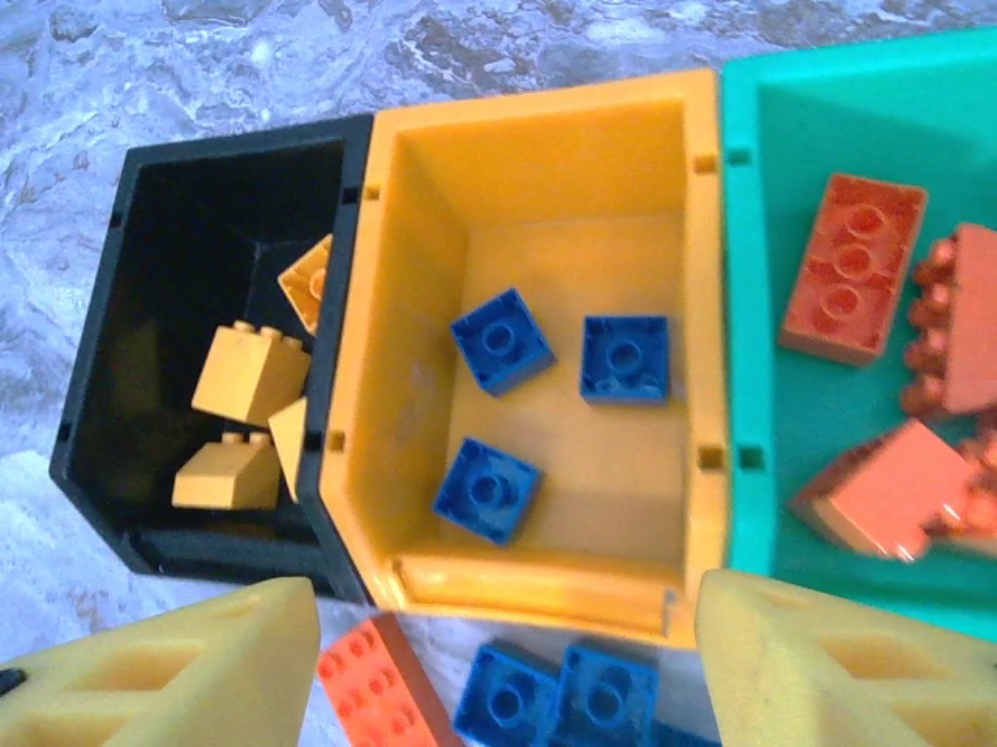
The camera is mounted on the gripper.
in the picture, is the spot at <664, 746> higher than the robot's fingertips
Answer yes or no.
no
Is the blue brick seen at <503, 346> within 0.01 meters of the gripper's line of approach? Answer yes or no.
no
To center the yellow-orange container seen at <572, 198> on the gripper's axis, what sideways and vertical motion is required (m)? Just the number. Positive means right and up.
(0.030, 0.030)
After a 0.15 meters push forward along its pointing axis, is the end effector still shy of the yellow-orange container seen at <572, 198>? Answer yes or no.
yes
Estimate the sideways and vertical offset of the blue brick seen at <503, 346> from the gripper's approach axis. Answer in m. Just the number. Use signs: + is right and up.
(0.001, -0.027)
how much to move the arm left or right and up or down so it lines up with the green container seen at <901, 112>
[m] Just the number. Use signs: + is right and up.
(0.125, 0.066)
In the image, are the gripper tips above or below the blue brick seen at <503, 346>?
below
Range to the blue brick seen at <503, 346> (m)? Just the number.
0.256
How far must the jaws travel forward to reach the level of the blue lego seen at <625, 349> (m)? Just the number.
0.146
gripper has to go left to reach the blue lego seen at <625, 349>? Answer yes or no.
no
